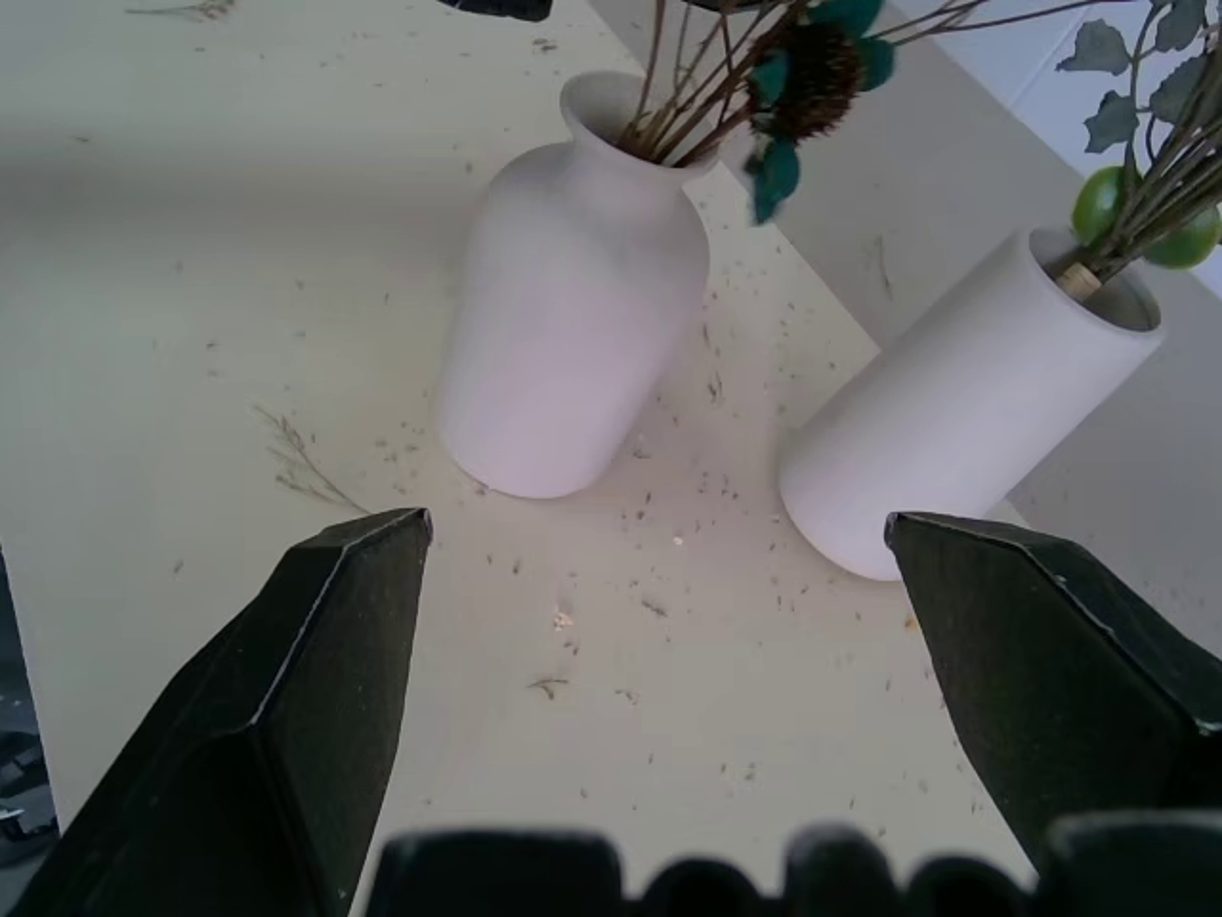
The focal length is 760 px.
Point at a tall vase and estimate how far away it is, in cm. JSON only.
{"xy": [587, 256], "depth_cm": 21.3}
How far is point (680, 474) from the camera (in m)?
0.333
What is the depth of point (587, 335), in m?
0.228
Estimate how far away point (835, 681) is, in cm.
30.0
